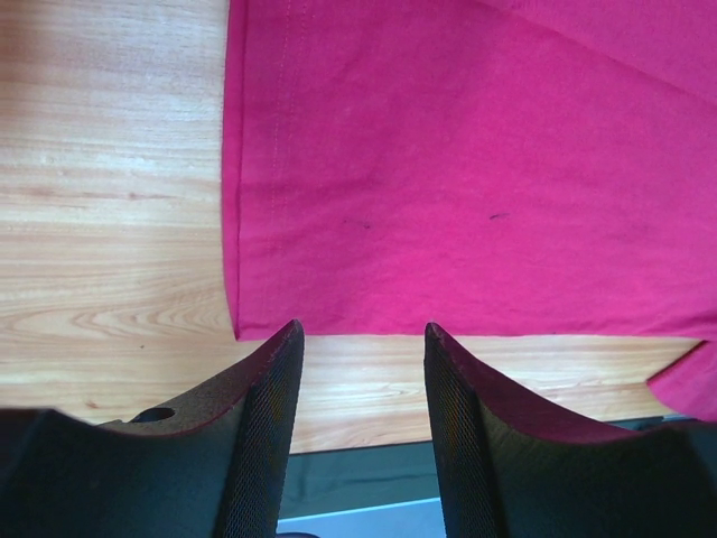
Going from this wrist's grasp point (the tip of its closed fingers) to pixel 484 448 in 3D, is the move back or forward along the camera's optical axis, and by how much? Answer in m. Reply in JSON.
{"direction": "back", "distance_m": 0.076}

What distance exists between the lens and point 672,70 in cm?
22.0

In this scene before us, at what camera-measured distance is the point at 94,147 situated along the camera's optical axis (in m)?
0.188

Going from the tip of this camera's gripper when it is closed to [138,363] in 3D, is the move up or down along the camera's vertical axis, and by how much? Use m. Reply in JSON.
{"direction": "down", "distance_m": 0.038}

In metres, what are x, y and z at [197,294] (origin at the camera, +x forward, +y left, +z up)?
(0.250, 0.097, -0.013)

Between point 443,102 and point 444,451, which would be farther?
point 443,102

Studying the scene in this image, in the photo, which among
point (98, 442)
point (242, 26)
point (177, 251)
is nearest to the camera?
point (98, 442)

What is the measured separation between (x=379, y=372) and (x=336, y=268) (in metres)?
0.112

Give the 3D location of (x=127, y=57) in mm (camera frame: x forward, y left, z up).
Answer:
(169, 94, 84)

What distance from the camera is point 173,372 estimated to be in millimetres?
287

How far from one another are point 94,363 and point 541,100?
11.69 inches

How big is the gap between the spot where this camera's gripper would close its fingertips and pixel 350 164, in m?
0.101

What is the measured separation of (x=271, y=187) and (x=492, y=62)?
11.9 centimetres

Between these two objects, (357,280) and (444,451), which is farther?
(357,280)

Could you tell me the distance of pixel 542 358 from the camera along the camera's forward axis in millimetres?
369

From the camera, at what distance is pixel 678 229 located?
0.978ft

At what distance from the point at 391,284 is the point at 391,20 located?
147mm

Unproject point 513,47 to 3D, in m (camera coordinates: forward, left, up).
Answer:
(0.197, -0.067, 0.102)

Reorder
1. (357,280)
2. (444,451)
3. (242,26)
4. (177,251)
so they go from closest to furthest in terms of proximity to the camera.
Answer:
(444,451) → (242,26) → (177,251) → (357,280)

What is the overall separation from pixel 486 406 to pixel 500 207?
0.636ft

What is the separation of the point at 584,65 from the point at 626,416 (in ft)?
1.375

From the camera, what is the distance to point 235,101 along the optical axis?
0.187 m

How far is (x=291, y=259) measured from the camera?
0.247 metres

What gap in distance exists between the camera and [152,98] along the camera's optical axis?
0.180m

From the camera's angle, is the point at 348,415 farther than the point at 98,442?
Yes

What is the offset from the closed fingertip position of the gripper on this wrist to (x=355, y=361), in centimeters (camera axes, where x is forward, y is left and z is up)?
(17.0, 0.7, -4.5)

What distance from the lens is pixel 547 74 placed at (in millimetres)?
208
